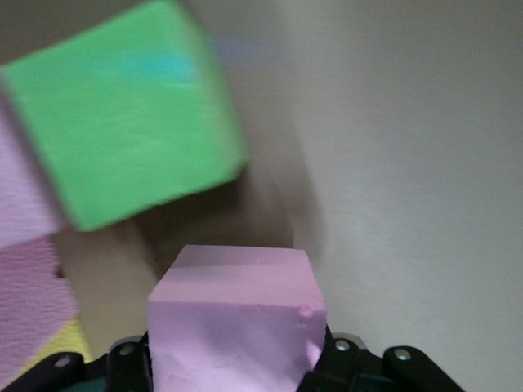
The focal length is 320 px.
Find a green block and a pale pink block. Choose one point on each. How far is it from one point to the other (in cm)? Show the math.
Green block: at (122, 106), depth ≈ 10.2 cm
Pale pink block: at (239, 312), depth ≈ 10.9 cm
Gap across the image ≈ 7.9 cm
Depth gap = 10.9 − 10.2 = 0.7 cm
Straight-line distance = √(gap across the image² + depth gap²) = √(7.9² + 0.7²) = 7.9 cm
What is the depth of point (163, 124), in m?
0.103
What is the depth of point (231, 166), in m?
0.113
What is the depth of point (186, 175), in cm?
10.7
